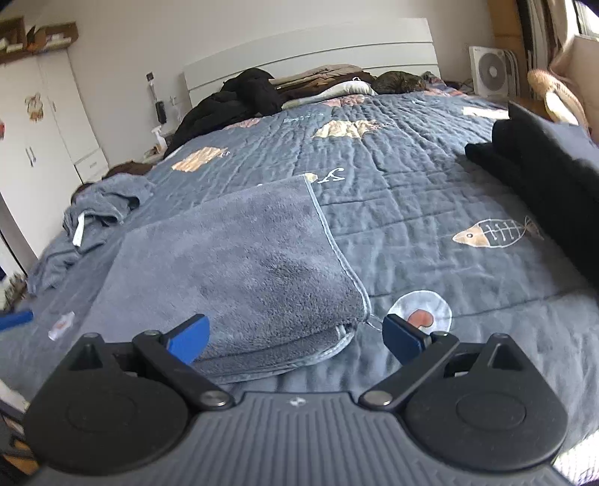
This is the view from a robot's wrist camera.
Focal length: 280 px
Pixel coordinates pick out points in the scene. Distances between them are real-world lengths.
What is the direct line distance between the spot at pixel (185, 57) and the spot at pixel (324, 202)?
188.0 cm.
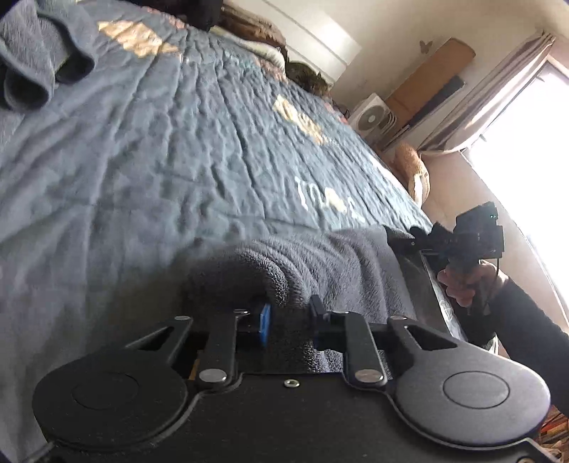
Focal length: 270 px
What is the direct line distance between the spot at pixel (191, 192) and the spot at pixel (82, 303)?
15.0 cm.
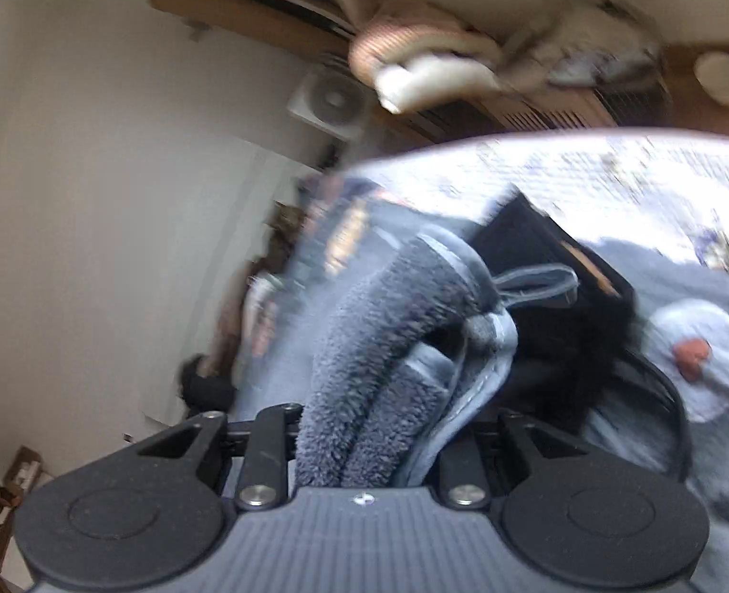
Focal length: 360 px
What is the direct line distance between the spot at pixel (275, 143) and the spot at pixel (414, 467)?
177.0 cm.
